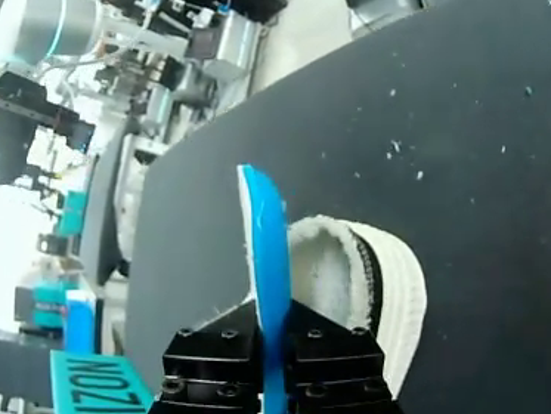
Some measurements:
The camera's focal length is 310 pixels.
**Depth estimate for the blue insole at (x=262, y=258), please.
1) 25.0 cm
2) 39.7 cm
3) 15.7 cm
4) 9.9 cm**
4

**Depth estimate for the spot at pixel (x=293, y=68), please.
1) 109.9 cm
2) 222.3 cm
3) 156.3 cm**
3

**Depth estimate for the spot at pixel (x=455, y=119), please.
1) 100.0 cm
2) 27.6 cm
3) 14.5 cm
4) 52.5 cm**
3

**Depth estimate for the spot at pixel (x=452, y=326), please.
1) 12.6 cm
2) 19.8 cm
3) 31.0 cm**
1

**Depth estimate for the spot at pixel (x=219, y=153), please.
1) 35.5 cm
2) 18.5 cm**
1

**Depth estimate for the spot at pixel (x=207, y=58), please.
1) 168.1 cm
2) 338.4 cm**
1

